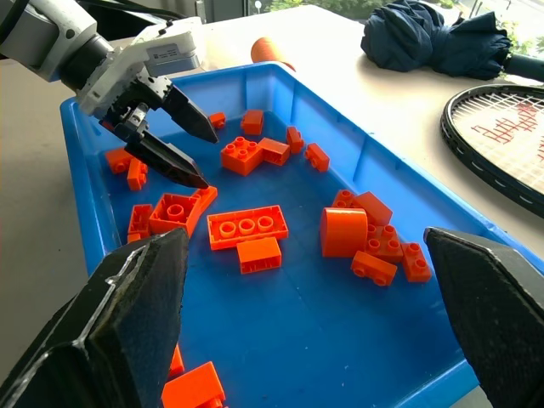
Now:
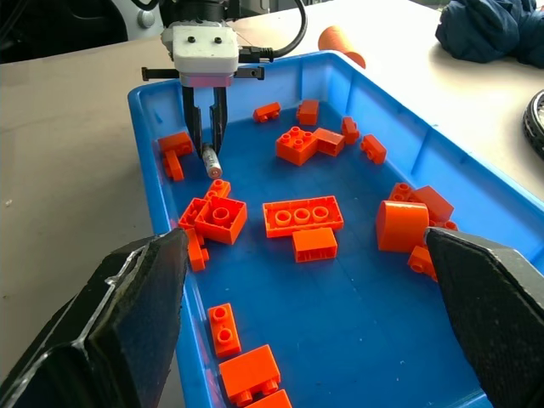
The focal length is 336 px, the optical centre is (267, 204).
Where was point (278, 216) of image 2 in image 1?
[222, 227]
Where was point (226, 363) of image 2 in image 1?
[166, 385]
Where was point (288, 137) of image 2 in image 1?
[232, 147]
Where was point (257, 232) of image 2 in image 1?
[201, 245]
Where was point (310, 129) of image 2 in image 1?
[255, 139]
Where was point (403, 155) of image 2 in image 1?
[344, 162]
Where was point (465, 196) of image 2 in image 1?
[401, 200]
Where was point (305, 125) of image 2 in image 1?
[250, 135]
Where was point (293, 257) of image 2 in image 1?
[238, 269]
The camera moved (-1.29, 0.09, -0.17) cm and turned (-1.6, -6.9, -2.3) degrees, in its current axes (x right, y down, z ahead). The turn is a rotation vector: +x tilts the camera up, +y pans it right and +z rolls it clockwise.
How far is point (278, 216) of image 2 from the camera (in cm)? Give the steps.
Match in image 1: (222, 227)
Lens distortion: small
Without the rotation = (222, 227) rotated by (1.6, 6.9, 2.3) degrees = (262, 216)
Disparity in x = 262 − 278 = -16 px
Pixels from centre = 262 − 267 = -5 px
Depth = (focal length × move right − pixels from centre × move ahead) ÷ disparity = (336 × (-1.29) − (-5) × (-0.17)) ÷ (-16) = (-433.44 − 0.85) ÷ (-16) = -434.29 ÷ (-16) = 27.1 cm
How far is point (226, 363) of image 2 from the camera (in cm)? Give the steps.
Match in image 1: (166, 385)
Lens distortion: small
Without the rotation = (166, 385) rotated by (1.6, 6.9, 2.3) degrees = (203, 365)
Disparity in x = 203 − 226 = -23 px
Pixels from centre = 203 − 267 = -64 px
Depth = (focal length × move right − pixels from centre × move ahead) ÷ disparity = (336 × (-1.29) − (-64) × (-0.17)) ÷ (-23) = (-433.44 − 10.88) ÷ (-23) = -444.32 ÷ (-23) = 19.3 cm
